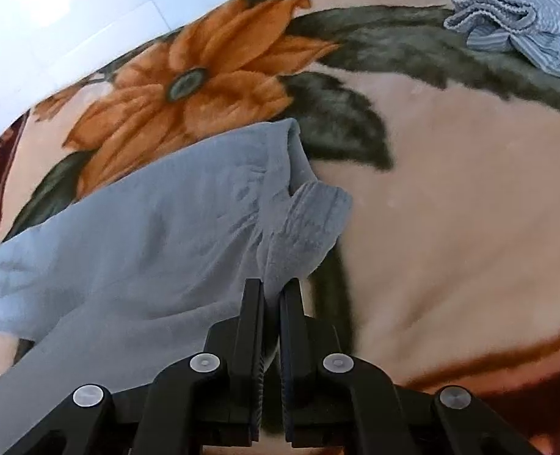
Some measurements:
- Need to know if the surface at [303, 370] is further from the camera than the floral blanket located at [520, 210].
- No
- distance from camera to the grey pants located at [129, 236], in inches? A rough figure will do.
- About 14 in
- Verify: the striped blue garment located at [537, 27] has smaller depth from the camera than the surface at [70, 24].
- Yes
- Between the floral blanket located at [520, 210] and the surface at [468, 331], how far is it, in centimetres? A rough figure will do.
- About 10 cm
